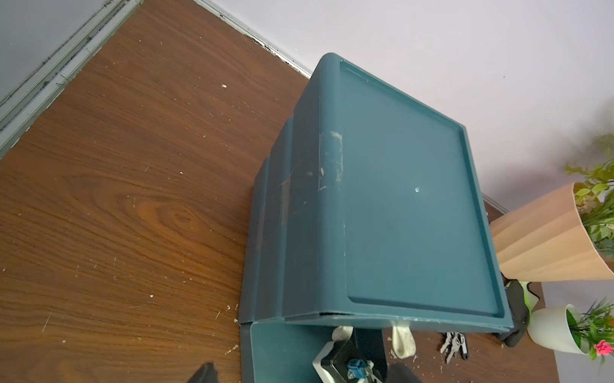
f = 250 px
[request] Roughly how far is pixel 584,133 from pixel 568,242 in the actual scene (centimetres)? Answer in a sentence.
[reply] That's roughly 21.2 cm.
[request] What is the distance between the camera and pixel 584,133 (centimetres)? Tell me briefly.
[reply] 54.2 cm.
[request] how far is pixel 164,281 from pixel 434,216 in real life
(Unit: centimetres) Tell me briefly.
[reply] Around 30.6 cm, point to point.
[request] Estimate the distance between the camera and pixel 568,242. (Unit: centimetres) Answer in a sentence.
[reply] I'd estimate 49.5 cm.
